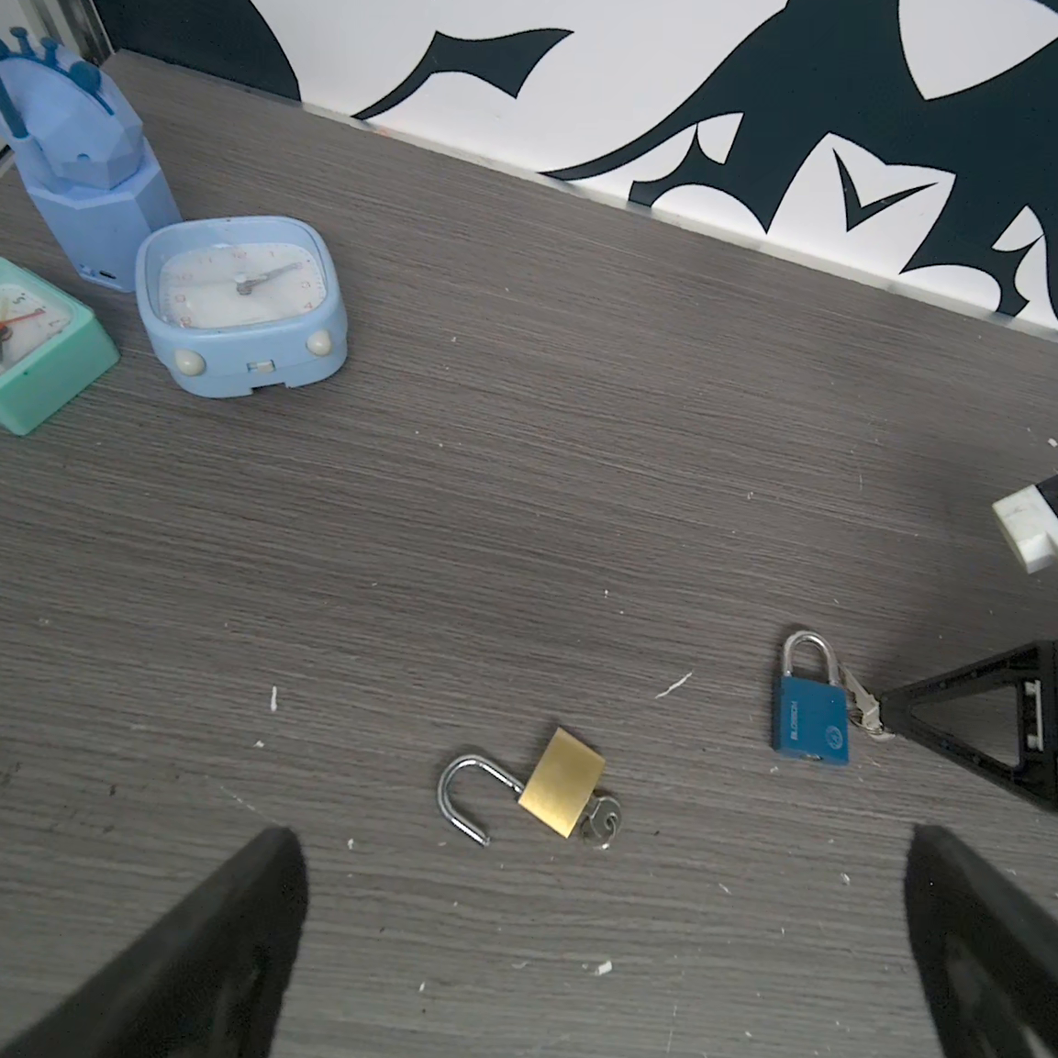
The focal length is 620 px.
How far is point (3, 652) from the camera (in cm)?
25.9
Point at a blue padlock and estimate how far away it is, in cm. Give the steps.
Position in the image: (809, 703)
Edges: (810, 759), (817, 634)
Size in the image = √((817 − 810)² + (759 − 634)²) = 125 px
True size ≈ 6.7 cm
Depth = focal length × true size ÷ size in the image = 620 × 6.7 ÷ 125 = 33.2 cm
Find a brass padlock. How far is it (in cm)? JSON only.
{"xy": [565, 798], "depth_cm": 27.2}
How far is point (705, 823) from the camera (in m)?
0.290
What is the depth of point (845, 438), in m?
0.419
